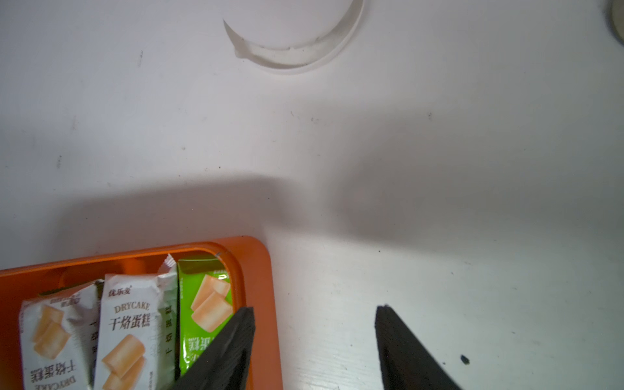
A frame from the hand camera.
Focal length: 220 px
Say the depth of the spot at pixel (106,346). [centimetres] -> Close to 12.9 cm.
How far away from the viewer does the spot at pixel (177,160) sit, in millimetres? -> It's 187 mm away.
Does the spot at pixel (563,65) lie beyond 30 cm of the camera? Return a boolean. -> false
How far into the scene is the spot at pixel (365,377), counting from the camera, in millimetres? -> Somewhere near 154 mm.
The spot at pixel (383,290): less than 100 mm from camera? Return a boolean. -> false
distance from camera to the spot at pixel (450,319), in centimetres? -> Maybe 15.4 cm.
